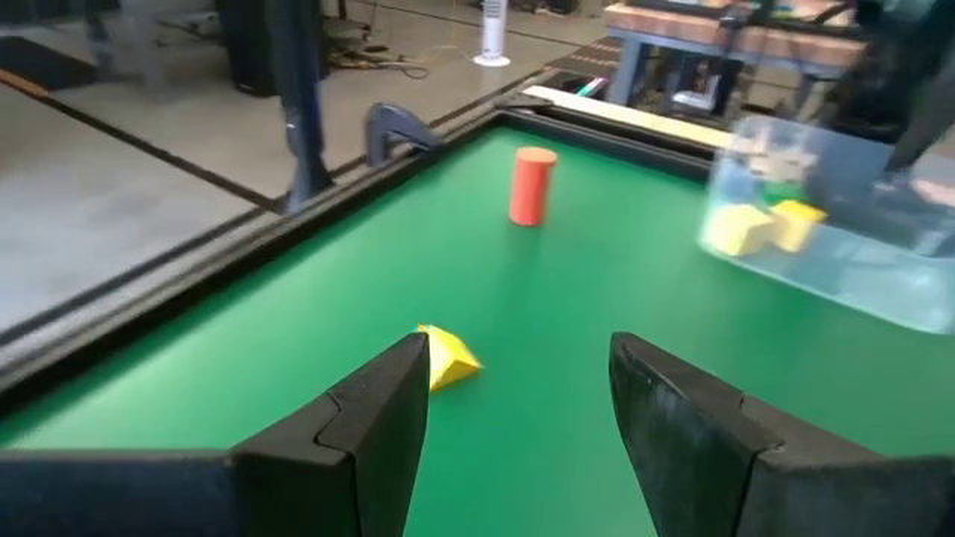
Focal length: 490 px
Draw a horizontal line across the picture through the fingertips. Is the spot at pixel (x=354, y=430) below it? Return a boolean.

True.

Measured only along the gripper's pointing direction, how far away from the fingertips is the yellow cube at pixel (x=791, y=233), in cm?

The yellow cube at pixel (x=791, y=233): 24.5 centimetres.

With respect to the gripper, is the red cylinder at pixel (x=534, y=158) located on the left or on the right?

Right, that's it.

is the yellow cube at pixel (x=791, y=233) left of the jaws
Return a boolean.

false

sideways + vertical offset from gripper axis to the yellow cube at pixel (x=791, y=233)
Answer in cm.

It's 21.7 centimetres right and 3.8 centimetres down in the gripper's frame.

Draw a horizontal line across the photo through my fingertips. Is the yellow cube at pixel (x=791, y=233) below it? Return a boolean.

False.

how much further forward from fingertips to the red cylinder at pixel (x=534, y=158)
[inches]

11.9 inches more.

